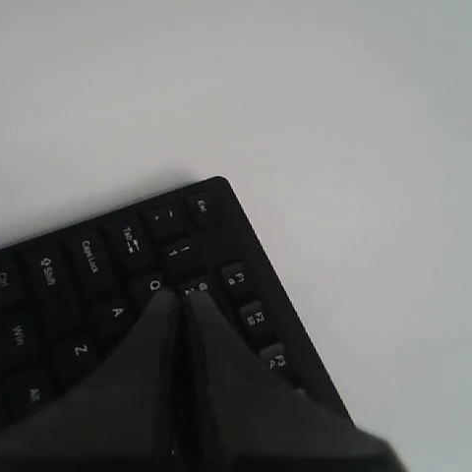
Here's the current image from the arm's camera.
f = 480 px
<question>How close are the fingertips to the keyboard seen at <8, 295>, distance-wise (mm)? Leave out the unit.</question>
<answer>110</answer>
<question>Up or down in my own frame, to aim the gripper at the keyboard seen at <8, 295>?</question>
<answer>down</answer>
